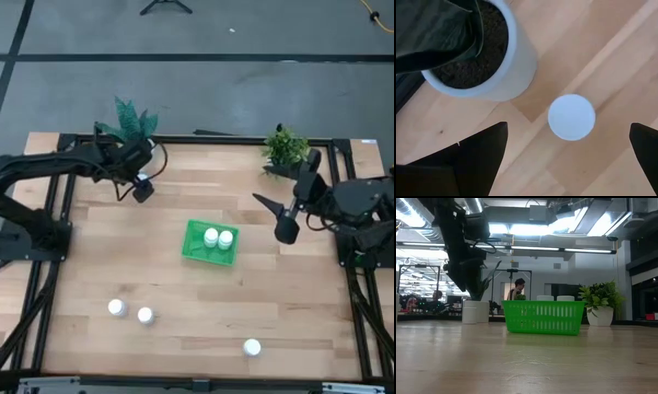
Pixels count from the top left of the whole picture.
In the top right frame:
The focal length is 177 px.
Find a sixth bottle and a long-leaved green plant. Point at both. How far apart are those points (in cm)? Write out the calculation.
Sixth bottle: at (571, 116), depth ≈ 13.6 cm
Long-leaved green plant: at (463, 46), depth ≈ 12.0 cm
Offset in the image plane ≈ 9.1 cm
Depth offset = 13.6 − 12.0 = 1.6 cm
Straight-line distance = √(offset in the image plane² + depth offset²) = √(9.1² + 1.6²) = 9.2 cm
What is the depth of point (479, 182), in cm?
8.0
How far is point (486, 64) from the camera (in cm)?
15.1
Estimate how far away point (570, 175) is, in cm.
19.9
